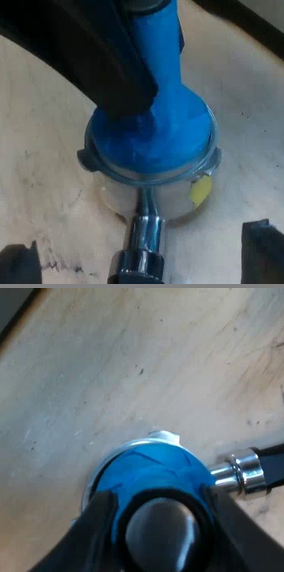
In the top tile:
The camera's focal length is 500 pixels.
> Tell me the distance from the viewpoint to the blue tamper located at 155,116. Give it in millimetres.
approximately 191 mm
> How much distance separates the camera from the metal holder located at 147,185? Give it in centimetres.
approximately 20.4 cm
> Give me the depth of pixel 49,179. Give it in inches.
approximately 10.0 in
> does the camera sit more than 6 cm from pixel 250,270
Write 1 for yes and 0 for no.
1
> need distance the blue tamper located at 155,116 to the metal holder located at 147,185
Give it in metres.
approximately 0.031 m
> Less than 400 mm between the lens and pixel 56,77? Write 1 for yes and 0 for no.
1
